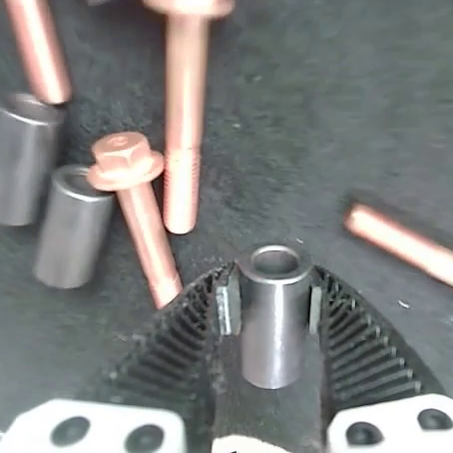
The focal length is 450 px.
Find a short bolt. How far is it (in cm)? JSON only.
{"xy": [140, 220], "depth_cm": 14.2}
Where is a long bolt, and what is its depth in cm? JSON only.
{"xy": [183, 94], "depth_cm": 12.4}
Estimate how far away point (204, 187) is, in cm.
15.0
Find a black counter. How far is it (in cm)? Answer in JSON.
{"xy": [447, 94], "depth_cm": 13.4}
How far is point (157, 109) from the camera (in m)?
0.137
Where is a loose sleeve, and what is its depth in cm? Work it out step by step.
Location: (74, 224)
Opposite edges: (62, 289), (87, 171)
Span in the image = sqrt((87 - 62)^2 + (289 - 171)^2) = 121 px
Real span ≈ 4.0 cm
Depth = focal length * real span / span in the image = 450 * 4.0 / 121 = 14.9 cm
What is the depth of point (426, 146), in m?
0.142
